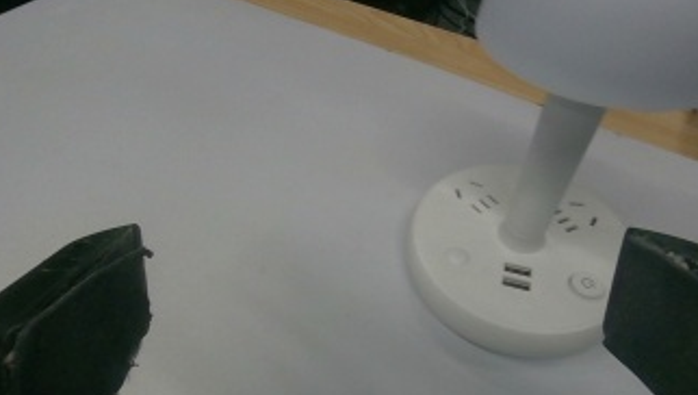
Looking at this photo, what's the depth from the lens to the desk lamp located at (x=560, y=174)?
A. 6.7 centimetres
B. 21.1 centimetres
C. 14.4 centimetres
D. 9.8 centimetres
B.
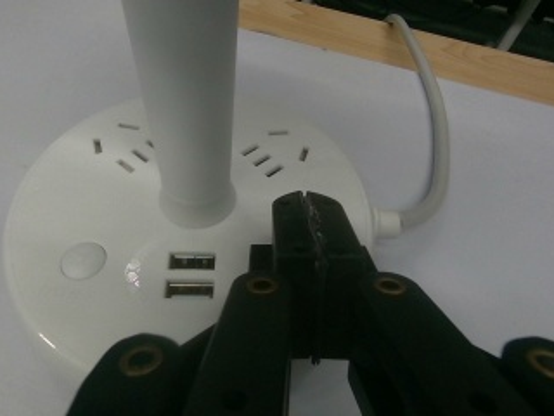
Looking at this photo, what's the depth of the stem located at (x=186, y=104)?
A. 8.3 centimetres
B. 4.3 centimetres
A.
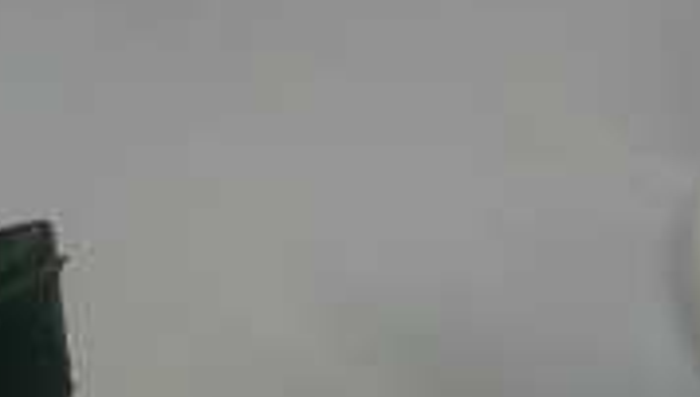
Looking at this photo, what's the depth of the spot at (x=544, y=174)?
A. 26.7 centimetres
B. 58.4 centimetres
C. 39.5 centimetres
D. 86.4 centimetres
A.
